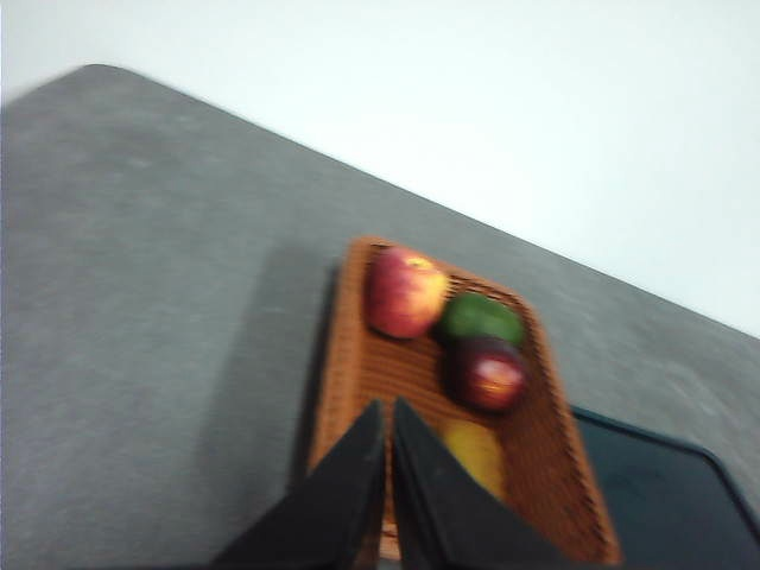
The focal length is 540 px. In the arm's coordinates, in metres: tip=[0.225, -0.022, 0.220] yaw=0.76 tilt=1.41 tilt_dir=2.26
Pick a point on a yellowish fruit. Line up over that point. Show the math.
Yellowish fruit: at (474, 454)
Going straight down, the gripper lands: below the picture
Offset right in the picture ≈ 0.119 m
Offset up in the picture ≈ 0.147 m
Picture right, in the arm's axes = (cos(yaw), sin(yaw)) = (cos(0.76), sin(0.76)) = (0.725, 0.689)
Picture up, in the arm's axes = (-sin(yaw), cos(yaw)) = (-0.689, 0.725)
Move = offset right × picture right + offset up × picture up = 0.119 × (0.725, 0.689) + 0.147 × (-0.689, 0.725) = (-0.015, 0.189) m
Goal = tip + move = (0.225, -0.022) + (-0.015, 0.189) = (0.210, 0.167) m
Distance to move = √((-0.015)² + 0.189²) = 0.190 m
Lined up to begin with (within 0.02 m)? 0.190 ≥ 0.02, so no
